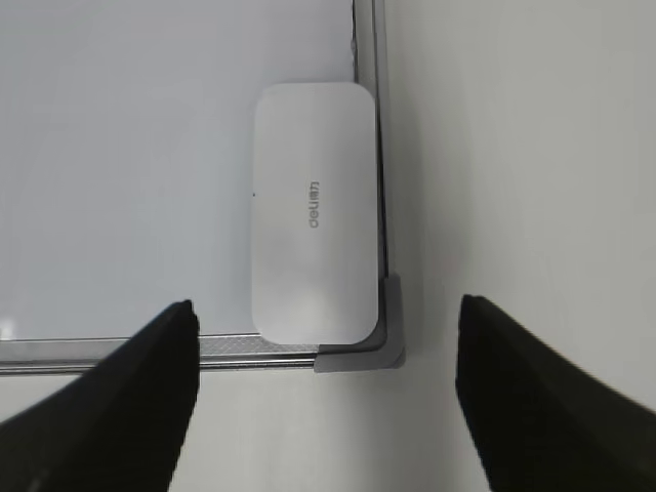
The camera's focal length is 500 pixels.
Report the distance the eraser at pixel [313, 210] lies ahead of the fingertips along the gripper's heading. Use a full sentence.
For the fingertips to be even with the eraser at pixel [313, 210], the arm must advance 13.0 cm.

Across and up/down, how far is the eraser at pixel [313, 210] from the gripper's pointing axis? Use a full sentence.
The in-plane displacement from the gripper axis to the eraser at pixel [313, 210] amounts to 0.4 cm to the left and 2.2 cm down.

